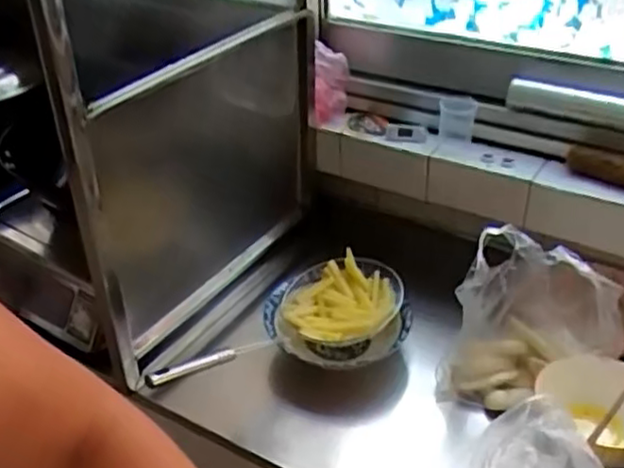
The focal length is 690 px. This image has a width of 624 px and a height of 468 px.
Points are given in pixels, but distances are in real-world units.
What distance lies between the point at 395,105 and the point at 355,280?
1.057 ft

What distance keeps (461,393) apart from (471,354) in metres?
0.067

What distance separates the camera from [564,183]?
0.965m

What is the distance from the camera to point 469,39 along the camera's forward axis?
3.736 ft

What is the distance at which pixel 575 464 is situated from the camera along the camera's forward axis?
65.1 centimetres

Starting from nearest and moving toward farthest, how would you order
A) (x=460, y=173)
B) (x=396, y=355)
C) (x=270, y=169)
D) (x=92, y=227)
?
(x=92, y=227)
(x=396, y=355)
(x=460, y=173)
(x=270, y=169)

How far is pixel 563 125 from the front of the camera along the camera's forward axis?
1.016 metres

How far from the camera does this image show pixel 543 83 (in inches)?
41.22

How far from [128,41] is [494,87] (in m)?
0.662

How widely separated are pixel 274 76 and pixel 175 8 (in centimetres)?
28.1

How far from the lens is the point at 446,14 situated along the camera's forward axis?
1.112 m

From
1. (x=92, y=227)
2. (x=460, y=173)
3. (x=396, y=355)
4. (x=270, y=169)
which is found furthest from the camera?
(x=270, y=169)

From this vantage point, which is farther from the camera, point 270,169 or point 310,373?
point 270,169

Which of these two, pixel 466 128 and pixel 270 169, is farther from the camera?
pixel 270 169

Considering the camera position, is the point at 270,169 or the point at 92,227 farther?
the point at 270,169

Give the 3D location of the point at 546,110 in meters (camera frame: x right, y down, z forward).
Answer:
(0.350, -0.184, 1.028)

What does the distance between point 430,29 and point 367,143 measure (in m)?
0.239

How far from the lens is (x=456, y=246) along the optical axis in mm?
1219

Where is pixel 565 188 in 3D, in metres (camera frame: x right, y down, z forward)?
(0.355, -0.064, 0.962)

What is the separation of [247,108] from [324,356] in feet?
1.471

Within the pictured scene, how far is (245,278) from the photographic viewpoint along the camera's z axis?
1152 millimetres

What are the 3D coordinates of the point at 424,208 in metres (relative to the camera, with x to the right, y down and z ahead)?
(0.199, -0.046, 1.217)

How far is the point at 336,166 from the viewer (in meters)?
1.156
